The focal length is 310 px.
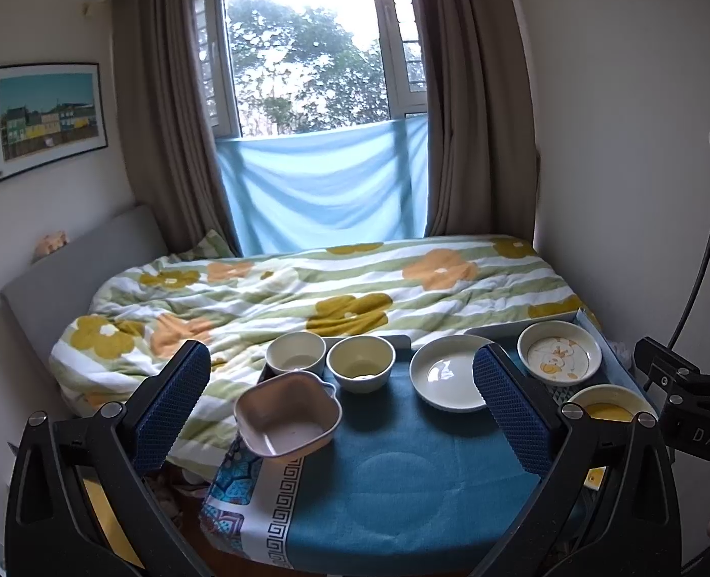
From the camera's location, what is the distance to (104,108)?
1015 mm

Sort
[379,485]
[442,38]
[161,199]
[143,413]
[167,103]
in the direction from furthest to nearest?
[161,199]
[167,103]
[442,38]
[379,485]
[143,413]

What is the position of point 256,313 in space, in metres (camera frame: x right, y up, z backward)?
(-0.350, -0.094, -1.080)

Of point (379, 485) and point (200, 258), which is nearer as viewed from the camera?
point (379, 485)

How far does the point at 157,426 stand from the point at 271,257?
1403 millimetres

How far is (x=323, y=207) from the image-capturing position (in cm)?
163.0

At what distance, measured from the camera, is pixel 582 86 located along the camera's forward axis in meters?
0.703

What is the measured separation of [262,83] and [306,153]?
47.4 cm

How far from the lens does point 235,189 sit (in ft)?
5.227

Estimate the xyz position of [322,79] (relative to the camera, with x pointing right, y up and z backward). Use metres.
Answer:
(-0.161, 1.063, -1.341)

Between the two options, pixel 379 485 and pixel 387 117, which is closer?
pixel 379 485

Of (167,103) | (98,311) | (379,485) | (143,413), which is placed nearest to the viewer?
(143,413)

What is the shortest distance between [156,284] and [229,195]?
73.5 cm

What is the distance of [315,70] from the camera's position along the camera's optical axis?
4.319ft

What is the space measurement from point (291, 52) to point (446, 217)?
3.894ft

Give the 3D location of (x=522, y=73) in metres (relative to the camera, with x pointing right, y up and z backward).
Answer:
(0.789, 0.955, -1.030)

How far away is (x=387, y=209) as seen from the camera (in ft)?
5.334

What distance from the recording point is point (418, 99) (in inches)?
53.47

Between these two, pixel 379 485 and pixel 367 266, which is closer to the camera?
pixel 379 485

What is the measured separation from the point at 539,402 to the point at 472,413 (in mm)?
417

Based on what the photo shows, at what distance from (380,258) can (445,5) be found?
4.010 ft

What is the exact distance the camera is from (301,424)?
1.503ft

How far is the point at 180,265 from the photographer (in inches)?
53.91
